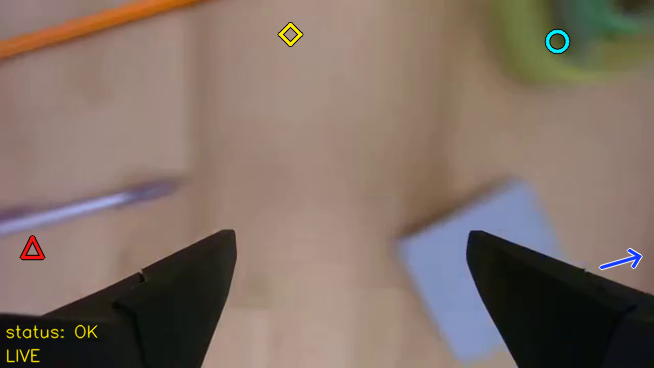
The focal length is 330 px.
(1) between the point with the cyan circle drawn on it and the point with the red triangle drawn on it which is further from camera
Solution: Between the point with the cyan circle drawn on it and the point with the red triangle drawn on it, the greater distance from the camera belongs to the point with the red triangle drawn on it.
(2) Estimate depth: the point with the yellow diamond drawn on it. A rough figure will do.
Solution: In camera coordinates, the point with the yellow diamond drawn on it has a depth of 0.16 meters.
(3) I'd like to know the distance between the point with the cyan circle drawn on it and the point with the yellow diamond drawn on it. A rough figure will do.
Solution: The distance of the point with the cyan circle drawn on it from the point with the yellow diamond drawn on it is about 0.13 meters.
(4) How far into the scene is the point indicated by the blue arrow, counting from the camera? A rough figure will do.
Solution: The depth of the point indicated by the blue arrow is 0.18 meters.
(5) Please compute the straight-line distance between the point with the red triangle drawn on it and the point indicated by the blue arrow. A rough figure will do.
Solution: Taking depth into account, the point with the red triangle drawn on it and the point indicated by the blue arrow are 0.33 meters apart.
